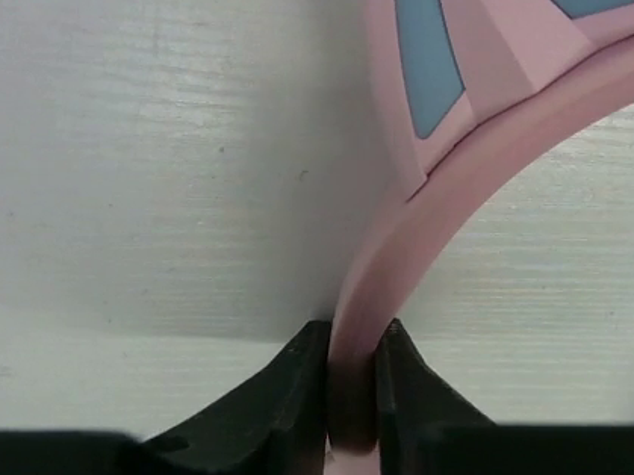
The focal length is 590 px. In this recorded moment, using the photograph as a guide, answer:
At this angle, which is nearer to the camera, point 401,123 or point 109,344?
point 401,123

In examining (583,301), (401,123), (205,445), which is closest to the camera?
(205,445)

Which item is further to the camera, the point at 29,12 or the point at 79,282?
the point at 79,282

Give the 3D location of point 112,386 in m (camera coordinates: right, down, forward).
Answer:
(-0.054, 0.040, 0.162)

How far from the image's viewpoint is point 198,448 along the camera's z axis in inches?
2.79

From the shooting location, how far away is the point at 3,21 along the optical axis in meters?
0.110

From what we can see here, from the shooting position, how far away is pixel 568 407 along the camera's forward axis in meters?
0.159

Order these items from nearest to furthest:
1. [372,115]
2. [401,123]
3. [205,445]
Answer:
[205,445], [401,123], [372,115]

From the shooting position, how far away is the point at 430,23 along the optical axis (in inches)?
3.32

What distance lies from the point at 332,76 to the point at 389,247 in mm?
34

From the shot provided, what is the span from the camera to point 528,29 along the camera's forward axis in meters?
0.081

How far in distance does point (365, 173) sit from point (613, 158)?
2.01 inches

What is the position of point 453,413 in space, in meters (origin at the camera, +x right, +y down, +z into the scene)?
(0.020, 0.025, 0.083)

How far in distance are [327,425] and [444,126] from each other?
0.075m

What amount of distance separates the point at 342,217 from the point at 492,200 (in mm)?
32

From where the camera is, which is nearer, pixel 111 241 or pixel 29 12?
pixel 29 12

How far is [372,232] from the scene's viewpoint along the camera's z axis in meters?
0.112

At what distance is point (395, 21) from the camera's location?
86 millimetres

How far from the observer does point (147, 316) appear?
0.483 feet

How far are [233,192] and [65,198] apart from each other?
0.117 ft

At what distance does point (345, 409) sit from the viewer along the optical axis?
0.423 ft

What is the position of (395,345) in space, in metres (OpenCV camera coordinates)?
(0.016, 0.022, 0.118)

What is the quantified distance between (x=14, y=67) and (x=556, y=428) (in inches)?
4.53
